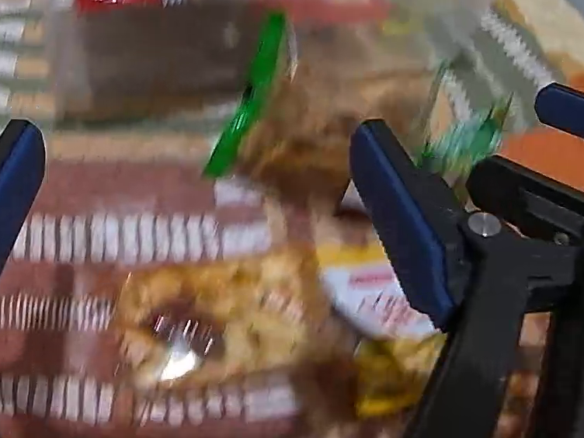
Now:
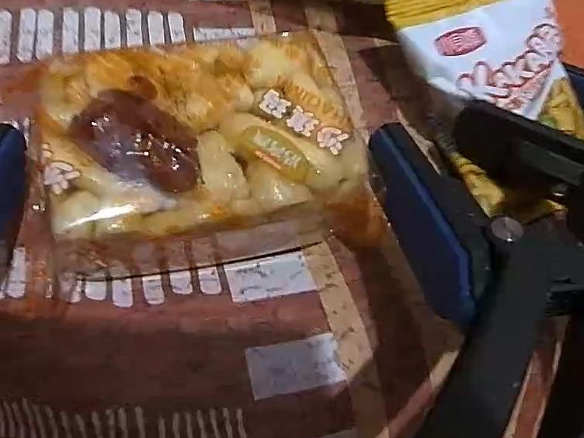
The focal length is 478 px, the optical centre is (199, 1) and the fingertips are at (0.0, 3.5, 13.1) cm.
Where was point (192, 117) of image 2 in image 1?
[220, 313]
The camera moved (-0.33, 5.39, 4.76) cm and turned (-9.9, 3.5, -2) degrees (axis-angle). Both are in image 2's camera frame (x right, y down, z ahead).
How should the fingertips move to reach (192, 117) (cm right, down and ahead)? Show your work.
Same point in image 1: (220, 313)
Lens distortion: too large to triangulate
Estimated depth ≈ 10.1 cm
Right of the camera = (x - centre x) * depth / focal length = (192 - 199) * 10.1 / 478 = -0.1 cm
Down from the camera = (y - centre y) * depth / focal length = (117 - 1) * 10.1 / 478 = 2.5 cm
Offset = (right, down, depth) - fingertips = (-0.1, 2.5, 10.1) - (0.0, 3.5, 13.1) = (-0.1, -1.0, -3.0) cm
If I closed now, would that point be between the fingertips? maybe
